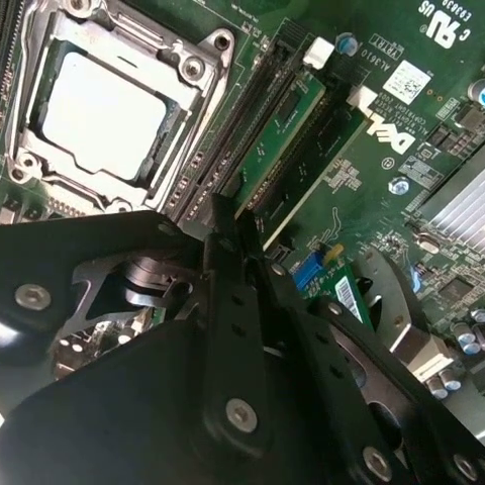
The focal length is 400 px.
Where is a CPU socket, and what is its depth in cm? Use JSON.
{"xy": [116, 103], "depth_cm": 15.7}
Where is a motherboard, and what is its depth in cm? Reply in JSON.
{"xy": [355, 121], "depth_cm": 13.0}
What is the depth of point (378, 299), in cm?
14.5
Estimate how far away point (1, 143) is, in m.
0.180
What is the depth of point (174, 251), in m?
0.117
